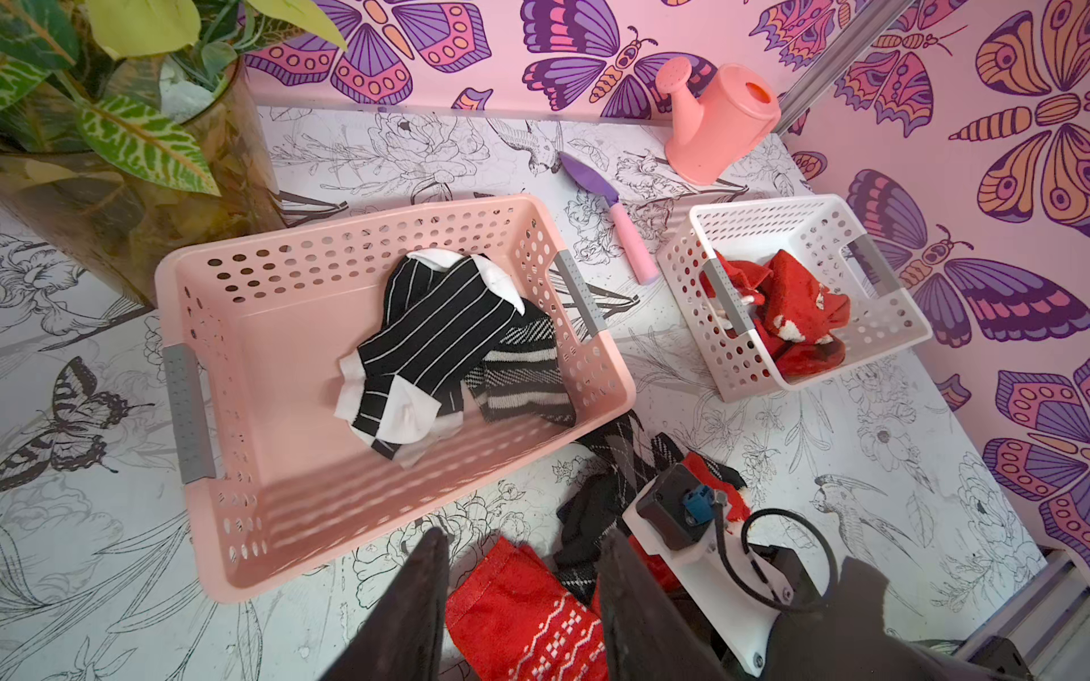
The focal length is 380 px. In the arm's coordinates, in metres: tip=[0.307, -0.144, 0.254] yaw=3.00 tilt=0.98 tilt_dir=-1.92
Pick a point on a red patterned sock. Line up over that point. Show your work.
Red patterned sock: at (524, 632)
Spot straight below the gripper: (437, 548)
Offset right in the image ≈ 0.062 m
Offset up in the image ≈ -0.049 m
Image right, in the arm's axes = (cos(yaw), sin(yaw)) = (cos(3.00), sin(3.00)) = (-0.990, 0.141)
Image up, in the arm's axes = (-sin(yaw), cos(yaw)) = (-0.141, -0.990)
Move = offset right × image right + offset up × image up = 0.062 × (-0.990, 0.141) + (-0.049) × (-0.141, -0.990) = (-0.054, 0.057) m
Goal = tip + move = (0.307, -0.144) + (-0.054, 0.057) = (0.253, -0.087) m
Distance to move = √((-0.054)² + 0.057²) = 0.079 m
Lined up before the move (within 0.02 m)? 0.079 ≥ 0.02, so no
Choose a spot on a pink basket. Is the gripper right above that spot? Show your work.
Pink basket: at (270, 303)
Spot straight below the gripper: (437, 548)
Offset right in the image ≈ -0.160 m
Offset up in the image ≈ 0.175 m
Image right, in the arm's axes = (cos(yaw), sin(yaw)) = (cos(3.00), sin(3.00)) = (-0.990, 0.141)
Image up, in the arm's axes = (-sin(yaw), cos(yaw)) = (-0.141, -0.990)
Move = offset right × image right + offset up × image up = -0.160 × (-0.990, 0.141) + 0.175 × (-0.141, -0.990) = (0.134, -0.196) m
Goal = tip + move = (0.307, -0.144) + (0.134, -0.196) = (0.441, -0.340) m
Distance to move = √(0.134² + (-0.196)²) = 0.237 m
Lined up (within 0.02 m)? 0.237 ≥ 0.02, so no
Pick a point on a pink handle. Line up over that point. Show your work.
Pink handle: at (641, 261)
Spot straight below the gripper: (437, 548)
Offset right in the image ≈ 0.210 m
Offset up in the image ≈ 0.285 m
Image right, in the arm's axes = (cos(yaw), sin(yaw)) = (cos(3.00), sin(3.00)) = (-0.990, 0.141)
Image up, in the arm's axes = (-sin(yaw), cos(yaw)) = (-0.141, -0.990)
Move = offset right × image right + offset up × image up = 0.210 × (-0.990, 0.141) + 0.285 × (-0.141, -0.990) = (-0.248, -0.253) m
Goal = tip + move = (0.307, -0.144) + (-0.248, -0.253) = (0.059, -0.397) m
Distance to move = √((-0.248)² + (-0.253)²) = 0.354 m
Lined up before the move (within 0.02 m)? 0.354 ≥ 0.02, so no
